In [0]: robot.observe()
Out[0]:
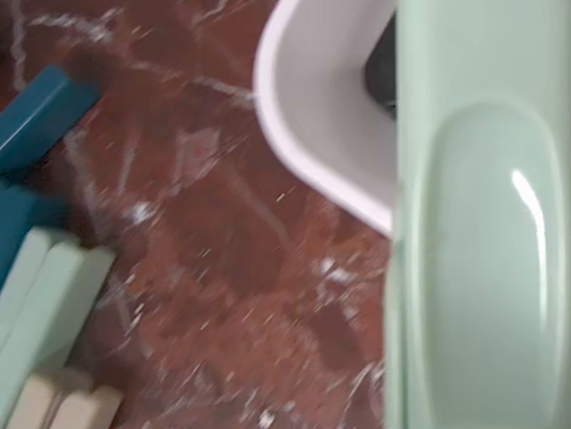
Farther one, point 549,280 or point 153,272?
point 153,272
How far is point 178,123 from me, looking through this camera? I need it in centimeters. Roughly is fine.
36
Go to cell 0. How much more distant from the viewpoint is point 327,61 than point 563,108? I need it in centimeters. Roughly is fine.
22
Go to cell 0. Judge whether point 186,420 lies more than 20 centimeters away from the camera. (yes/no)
Yes
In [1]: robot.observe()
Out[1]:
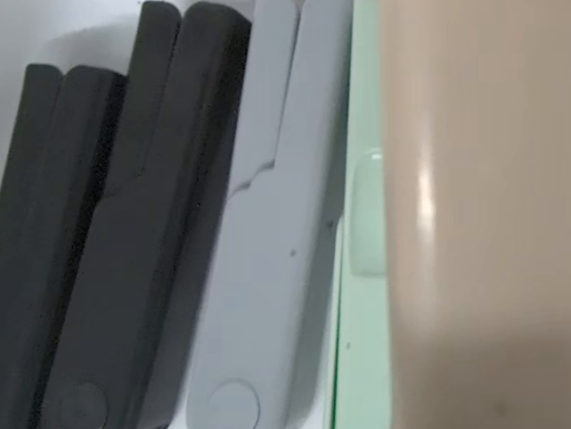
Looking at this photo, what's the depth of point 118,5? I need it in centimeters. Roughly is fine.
26
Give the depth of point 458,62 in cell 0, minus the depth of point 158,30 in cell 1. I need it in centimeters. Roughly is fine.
-16
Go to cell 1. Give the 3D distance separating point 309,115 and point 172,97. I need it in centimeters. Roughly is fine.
5
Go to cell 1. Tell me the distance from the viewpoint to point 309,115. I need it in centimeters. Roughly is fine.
20
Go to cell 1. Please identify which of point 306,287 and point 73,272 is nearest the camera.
point 306,287
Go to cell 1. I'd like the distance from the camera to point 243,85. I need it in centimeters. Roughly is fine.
22
